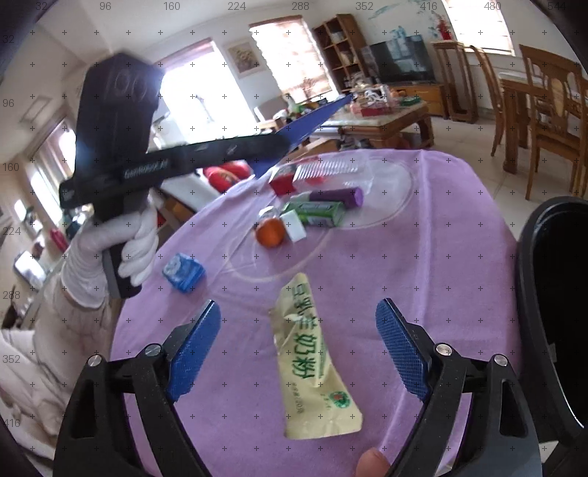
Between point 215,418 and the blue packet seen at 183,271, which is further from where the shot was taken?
The blue packet seen at 183,271

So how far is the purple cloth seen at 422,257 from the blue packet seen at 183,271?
Approximately 0.293 metres

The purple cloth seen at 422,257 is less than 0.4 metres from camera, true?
Yes

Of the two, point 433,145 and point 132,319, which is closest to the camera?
Point 132,319

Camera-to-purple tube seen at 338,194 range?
Approximately 0.288 metres

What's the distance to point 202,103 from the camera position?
Approximately 2.618 metres

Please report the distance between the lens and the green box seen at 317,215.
Approximately 0.283 metres

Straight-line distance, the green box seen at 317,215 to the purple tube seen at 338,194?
Approximately 0.041 metres

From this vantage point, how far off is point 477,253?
Approximately 0.152 metres

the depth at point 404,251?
Approximately 0.195 metres

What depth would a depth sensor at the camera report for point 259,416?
Approximately 0.137 metres

